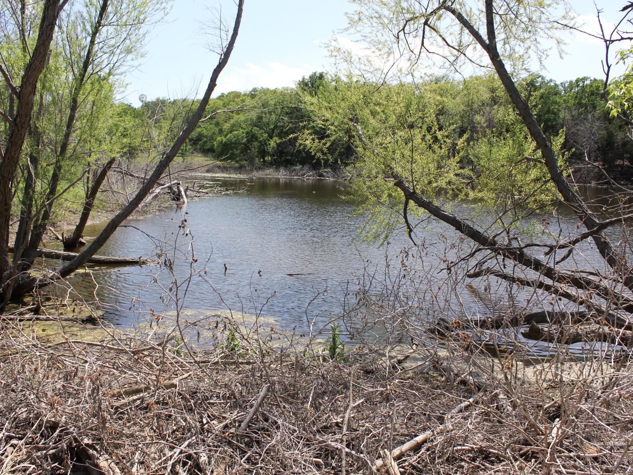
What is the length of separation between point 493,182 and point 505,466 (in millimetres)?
7494

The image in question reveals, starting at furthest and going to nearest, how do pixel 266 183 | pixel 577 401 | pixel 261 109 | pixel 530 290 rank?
pixel 266 183 → pixel 530 290 → pixel 261 109 → pixel 577 401

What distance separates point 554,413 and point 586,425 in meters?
0.39

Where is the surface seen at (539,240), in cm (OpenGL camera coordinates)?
(583, -8, -1313)

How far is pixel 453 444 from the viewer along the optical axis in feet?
9.75

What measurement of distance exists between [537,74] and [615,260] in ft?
15.4

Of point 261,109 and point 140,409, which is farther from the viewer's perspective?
point 261,109

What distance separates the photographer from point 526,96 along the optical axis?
829 centimetres

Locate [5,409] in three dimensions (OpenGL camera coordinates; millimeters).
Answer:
(-1926, -1062, -3065)

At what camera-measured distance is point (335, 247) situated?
46.5 ft

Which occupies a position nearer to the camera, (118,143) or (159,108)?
(118,143)

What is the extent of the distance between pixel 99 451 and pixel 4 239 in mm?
6600

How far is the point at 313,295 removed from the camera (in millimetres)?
9922

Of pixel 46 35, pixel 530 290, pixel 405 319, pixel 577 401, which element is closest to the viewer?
pixel 577 401

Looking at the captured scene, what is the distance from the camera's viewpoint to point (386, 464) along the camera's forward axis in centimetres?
274

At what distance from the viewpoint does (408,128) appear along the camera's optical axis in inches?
390

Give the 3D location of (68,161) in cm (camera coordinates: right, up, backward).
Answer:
(-440, 135, -880)

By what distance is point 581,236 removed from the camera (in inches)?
230

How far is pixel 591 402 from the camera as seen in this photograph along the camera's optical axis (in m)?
3.01

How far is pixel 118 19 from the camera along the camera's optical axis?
881 centimetres

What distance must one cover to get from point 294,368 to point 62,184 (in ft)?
27.2

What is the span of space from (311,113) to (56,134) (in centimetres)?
509

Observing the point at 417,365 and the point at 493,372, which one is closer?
the point at 493,372
